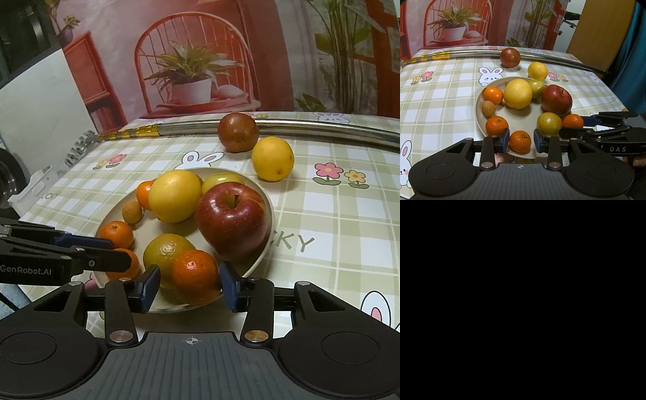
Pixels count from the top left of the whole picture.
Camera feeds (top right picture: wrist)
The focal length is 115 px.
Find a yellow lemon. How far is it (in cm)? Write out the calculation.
Pixel: (538, 71)
Endpoints: (528, 68), (548, 73)
Size in pixels = √((548 − 528)² + (73 − 68)²) = 21 px
True size ≈ 5.8 cm
Distance = focal length × true size / size in pixels = 115 × 5.8 / 21 = 31.8 cm
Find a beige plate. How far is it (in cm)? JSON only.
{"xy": [521, 117], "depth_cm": 22.3}
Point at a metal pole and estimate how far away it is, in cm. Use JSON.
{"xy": [473, 53], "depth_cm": 34.4}
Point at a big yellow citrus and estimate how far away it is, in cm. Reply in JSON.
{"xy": [518, 93], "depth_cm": 20.3}
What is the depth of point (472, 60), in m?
0.341
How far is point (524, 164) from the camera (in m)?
0.062
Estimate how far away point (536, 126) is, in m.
0.216
